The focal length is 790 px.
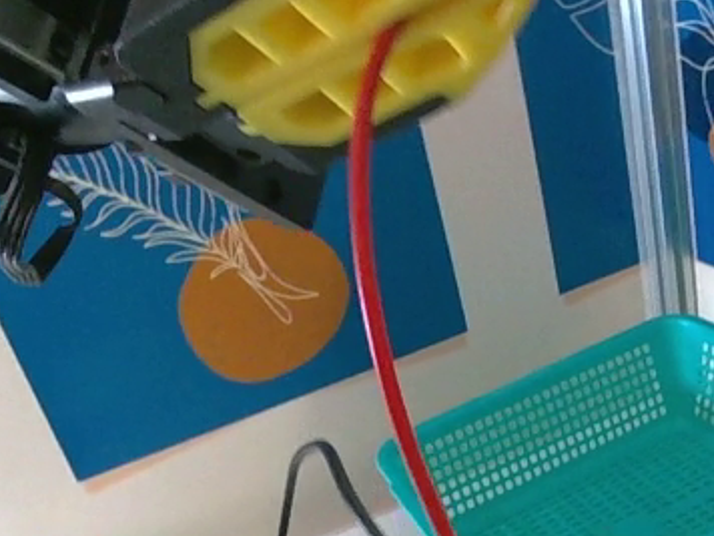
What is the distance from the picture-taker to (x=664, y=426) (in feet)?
2.575

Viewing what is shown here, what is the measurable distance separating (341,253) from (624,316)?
0.340m

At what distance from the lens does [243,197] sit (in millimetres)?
178

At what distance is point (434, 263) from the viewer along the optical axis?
785mm

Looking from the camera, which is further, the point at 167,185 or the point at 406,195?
the point at 406,195

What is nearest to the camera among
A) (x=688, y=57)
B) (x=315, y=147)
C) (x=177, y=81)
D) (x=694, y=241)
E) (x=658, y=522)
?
(x=177, y=81)

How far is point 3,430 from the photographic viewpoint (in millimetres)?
700

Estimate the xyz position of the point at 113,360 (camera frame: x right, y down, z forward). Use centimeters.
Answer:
(-22.3, 8.5, 71.3)

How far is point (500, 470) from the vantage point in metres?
0.743

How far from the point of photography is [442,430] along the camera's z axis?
2.366 ft

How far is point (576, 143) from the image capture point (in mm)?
794

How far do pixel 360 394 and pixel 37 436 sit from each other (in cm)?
31.3

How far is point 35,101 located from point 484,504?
2.188 ft

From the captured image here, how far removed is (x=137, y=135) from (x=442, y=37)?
0.061 m

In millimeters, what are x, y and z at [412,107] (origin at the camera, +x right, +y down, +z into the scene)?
(10, -29, 146)

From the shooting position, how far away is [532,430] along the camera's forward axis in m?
0.750

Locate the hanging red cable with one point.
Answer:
(396, 402)

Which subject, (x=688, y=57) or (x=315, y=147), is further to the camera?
(x=688, y=57)
